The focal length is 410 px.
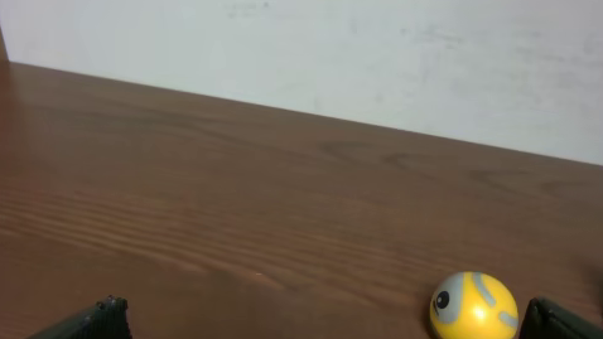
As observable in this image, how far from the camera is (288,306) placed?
30.9 centimetres

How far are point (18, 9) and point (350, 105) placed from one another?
0.518 meters

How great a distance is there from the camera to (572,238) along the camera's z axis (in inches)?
16.53

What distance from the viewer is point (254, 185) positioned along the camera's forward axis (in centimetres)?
44.4

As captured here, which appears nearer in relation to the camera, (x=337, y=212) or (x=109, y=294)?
(x=109, y=294)

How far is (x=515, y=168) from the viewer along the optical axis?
1.780 ft

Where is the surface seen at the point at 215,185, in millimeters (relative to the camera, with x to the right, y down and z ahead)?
(-90, 18, 437)

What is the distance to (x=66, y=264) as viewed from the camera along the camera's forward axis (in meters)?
0.325

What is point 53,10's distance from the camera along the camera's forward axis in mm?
623

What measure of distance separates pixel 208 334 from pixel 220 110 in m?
0.381

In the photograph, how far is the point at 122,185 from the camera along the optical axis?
0.421 metres

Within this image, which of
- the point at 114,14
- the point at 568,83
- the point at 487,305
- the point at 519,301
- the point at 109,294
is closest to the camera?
the point at 487,305

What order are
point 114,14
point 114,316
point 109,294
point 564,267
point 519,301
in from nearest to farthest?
point 114,316 < point 109,294 < point 519,301 < point 564,267 < point 114,14

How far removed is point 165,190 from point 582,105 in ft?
1.803

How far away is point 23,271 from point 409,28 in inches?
19.48

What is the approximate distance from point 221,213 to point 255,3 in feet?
1.031

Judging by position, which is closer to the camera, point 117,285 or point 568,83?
point 117,285

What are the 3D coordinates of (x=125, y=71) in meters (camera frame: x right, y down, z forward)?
(-0.273, -0.153, 0.650)

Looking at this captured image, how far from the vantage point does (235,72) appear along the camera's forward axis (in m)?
0.616

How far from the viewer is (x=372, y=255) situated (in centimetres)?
36.8

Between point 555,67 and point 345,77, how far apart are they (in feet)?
0.923

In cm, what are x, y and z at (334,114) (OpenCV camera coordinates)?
(5.1, -8.3, 61.9)
